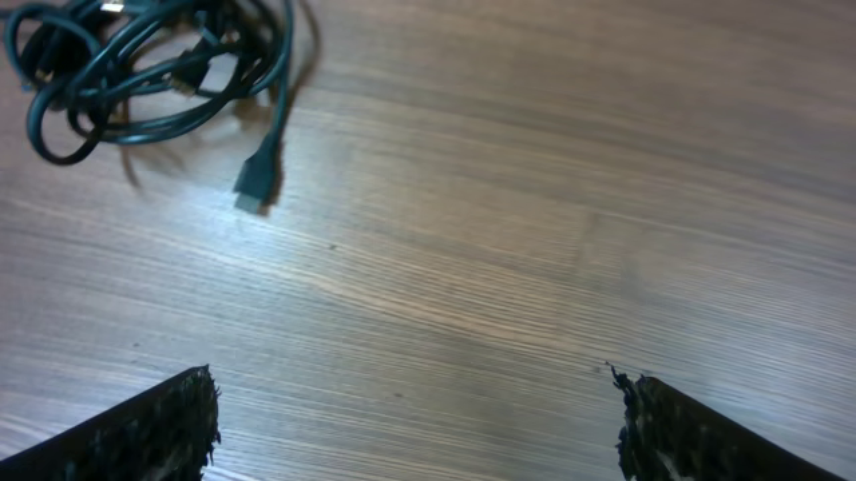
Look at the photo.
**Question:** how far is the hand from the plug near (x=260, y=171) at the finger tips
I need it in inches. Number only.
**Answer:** 8.6

